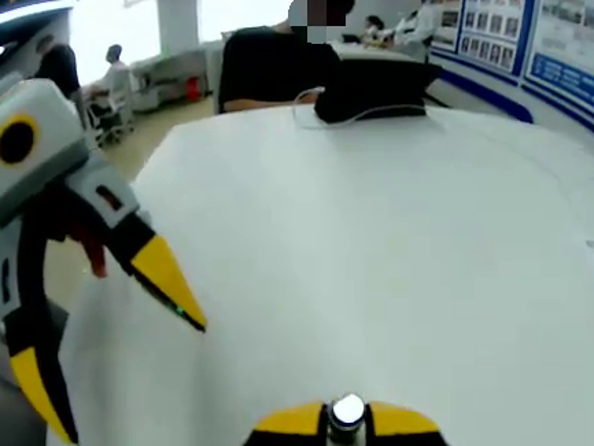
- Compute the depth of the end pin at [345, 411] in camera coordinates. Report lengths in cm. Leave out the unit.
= 9.4
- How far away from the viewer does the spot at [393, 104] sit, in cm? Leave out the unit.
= 49.9
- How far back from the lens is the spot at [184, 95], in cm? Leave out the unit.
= 395.6
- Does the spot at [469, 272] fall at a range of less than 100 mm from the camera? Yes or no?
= no
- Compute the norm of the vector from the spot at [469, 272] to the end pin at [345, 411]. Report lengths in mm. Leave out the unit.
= 174
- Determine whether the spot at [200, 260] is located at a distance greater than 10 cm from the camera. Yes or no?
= yes
